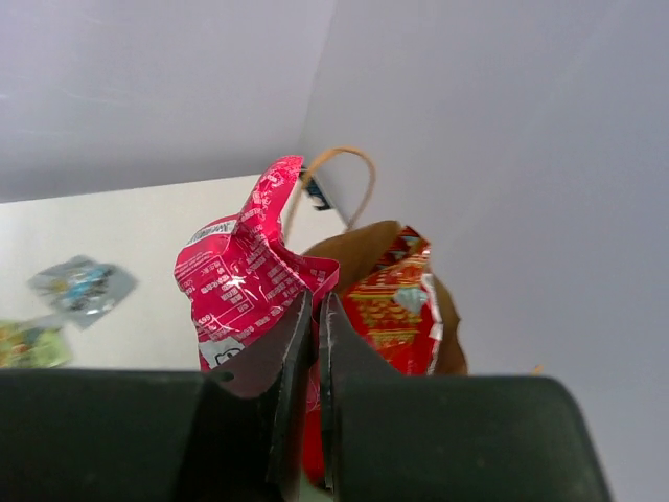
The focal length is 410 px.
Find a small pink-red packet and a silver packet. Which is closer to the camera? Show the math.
Small pink-red packet: pixel (240, 277), depth ≈ 14.7 cm
Silver packet: pixel (82, 288), depth ≈ 52.7 cm
Compare the depths: 14.7 < 52.7
Closer: small pink-red packet
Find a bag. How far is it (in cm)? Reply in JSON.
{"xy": [359, 248], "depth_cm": 37.9}
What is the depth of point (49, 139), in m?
0.595
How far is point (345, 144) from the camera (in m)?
0.703
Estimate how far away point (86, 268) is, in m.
0.542
